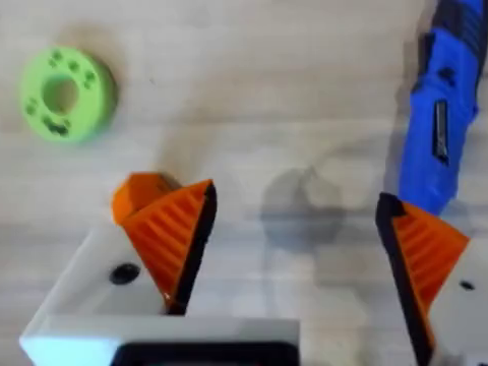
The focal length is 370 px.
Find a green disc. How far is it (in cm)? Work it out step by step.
Pixel: (67, 82)
Opposite edges: (20, 94), (114, 94)
Apparent span = 114 - 20 = 94 px
Real span ≈ 9.0 cm
Distance = focal length · real span / apparent span = 370 · 9.0 / 94 = 35.4 cm
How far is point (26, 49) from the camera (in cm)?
37.4
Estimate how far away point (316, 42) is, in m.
0.342
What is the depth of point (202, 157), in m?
0.358
